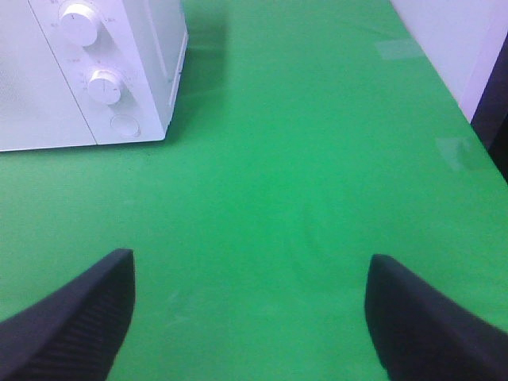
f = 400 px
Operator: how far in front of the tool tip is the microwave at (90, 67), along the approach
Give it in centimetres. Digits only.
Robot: 37.0
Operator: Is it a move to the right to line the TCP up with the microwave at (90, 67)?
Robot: No.
